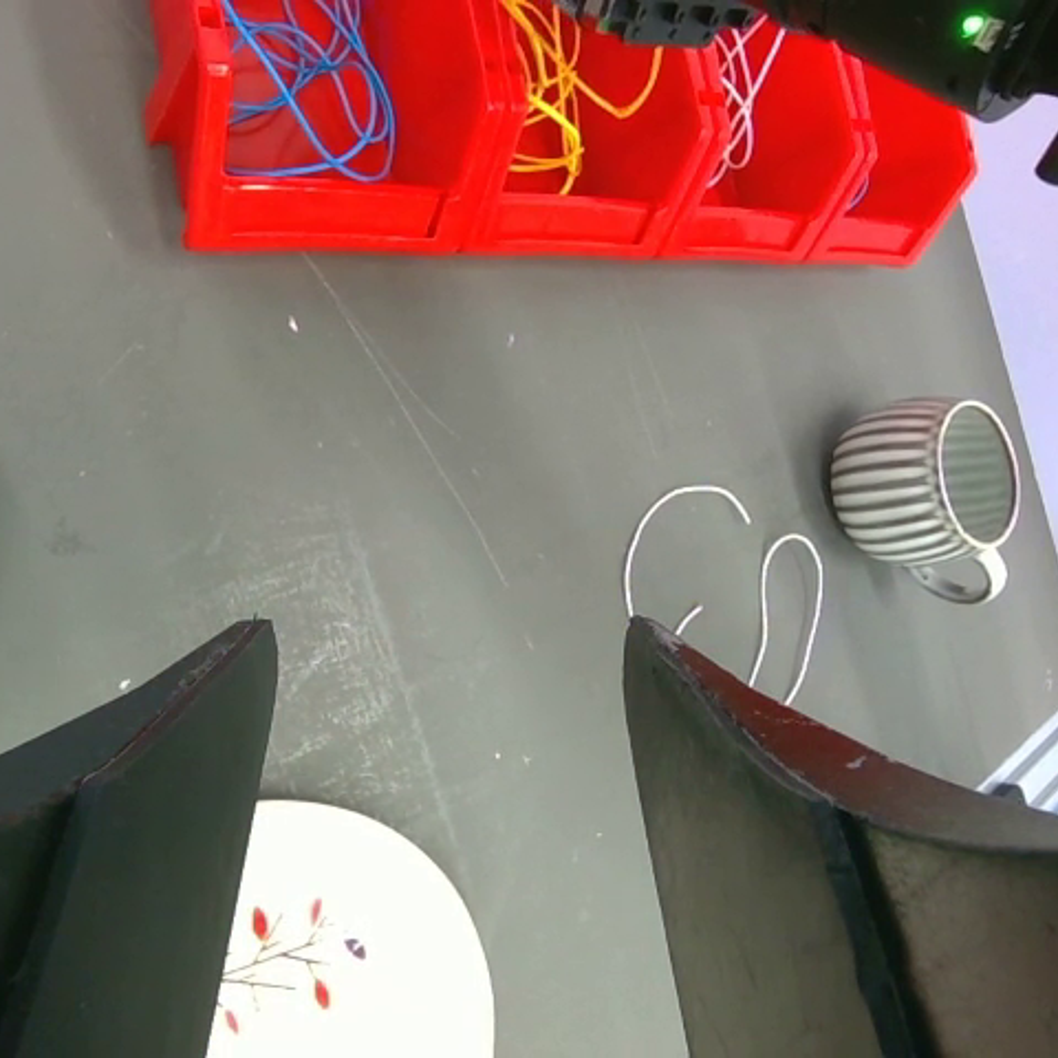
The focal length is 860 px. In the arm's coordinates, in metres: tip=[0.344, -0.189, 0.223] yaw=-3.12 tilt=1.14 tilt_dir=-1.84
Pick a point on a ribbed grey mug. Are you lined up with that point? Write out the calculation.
Ribbed grey mug: at (924, 472)
Going straight down, the gripper lands at: (169, 668)
Gap right in the picture ≈ 0.388 m
Gap up in the picture ≈ 0.111 m
Picture right, in the arm's axes = (cos(yaw), sin(yaw)) = (cos(-3.12), sin(-3.12)) = (-1.000, -0.022)
Picture up, in the arm's axes = (-sin(yaw), cos(yaw)) = (0.022, -1.000)
Move = gap right × picture right + gap up × picture up = 0.388 × (-1.000, -0.022) + 0.111 × (0.022, -1.000) = (-0.386, -0.120) m
New position = tip + move = (0.344, -0.189) + (-0.386, -0.120) = (-0.042, -0.309) m
Length of the move = √((-0.386)² + (-0.120)²) = 0.404 m
Lined up (within 0.02 m)? 0.404 ≥ 0.02, so no
